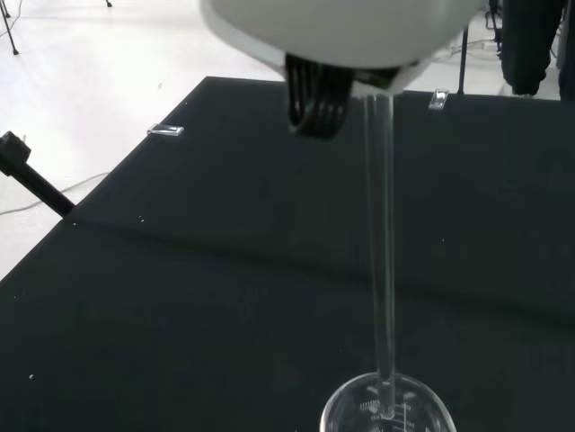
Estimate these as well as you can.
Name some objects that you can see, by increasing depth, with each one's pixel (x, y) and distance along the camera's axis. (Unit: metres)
1. clear plastic clip: [438, 101], 0.703 m
2. clear plastic clip: [164, 130], 0.721 m

